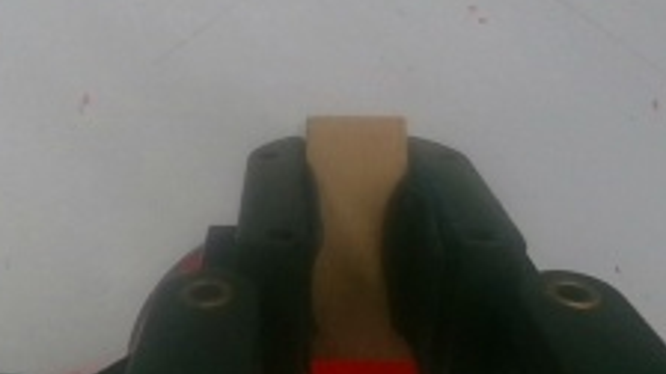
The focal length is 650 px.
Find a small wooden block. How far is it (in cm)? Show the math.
Pixel: (355, 146)
Edge pixels: (356, 116), (359, 357)
Apparent size = √((359 - 356)² + (357 - 116)²) = 241 px
True size ≈ 3.6 cm
Distance = focal length · true size / apparent size = 650 · 3.6 / 241 = 9.7 cm
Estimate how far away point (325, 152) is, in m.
0.099
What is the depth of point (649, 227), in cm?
21.2
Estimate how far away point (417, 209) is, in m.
0.089
